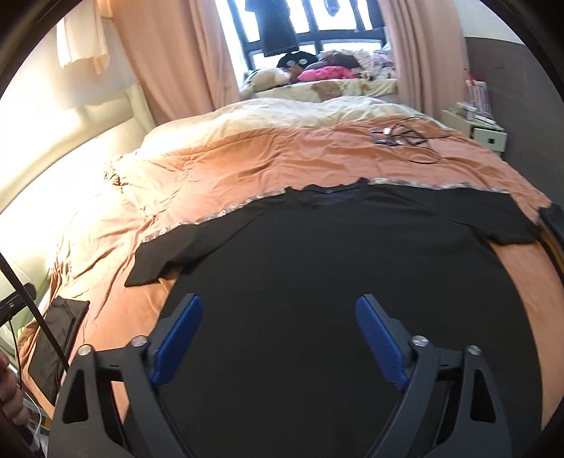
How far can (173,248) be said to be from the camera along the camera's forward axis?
467 mm

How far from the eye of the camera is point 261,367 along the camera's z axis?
26.7cm

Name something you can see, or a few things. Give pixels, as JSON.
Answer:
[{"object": "spread black T-shirt", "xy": [335, 254]}]

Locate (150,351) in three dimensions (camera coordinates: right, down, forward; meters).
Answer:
(-0.046, 0.042, 0.063)

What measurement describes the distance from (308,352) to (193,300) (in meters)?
0.231

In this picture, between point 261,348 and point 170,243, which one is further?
point 170,243

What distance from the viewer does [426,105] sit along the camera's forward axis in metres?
1.041

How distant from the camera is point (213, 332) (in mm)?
329

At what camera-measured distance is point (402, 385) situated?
5.4 centimetres

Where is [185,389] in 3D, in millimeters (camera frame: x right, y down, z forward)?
(-131, 219, 244)

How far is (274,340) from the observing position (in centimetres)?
30.2

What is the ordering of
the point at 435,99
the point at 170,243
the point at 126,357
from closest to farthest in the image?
the point at 126,357 → the point at 170,243 → the point at 435,99

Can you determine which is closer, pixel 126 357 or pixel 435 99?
pixel 126 357

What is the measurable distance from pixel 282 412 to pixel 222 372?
103mm

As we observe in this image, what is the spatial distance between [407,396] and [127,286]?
0.595 metres

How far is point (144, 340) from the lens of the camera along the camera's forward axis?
0.067 metres

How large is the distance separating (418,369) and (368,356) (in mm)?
236

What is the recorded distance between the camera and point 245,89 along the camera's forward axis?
4.029ft
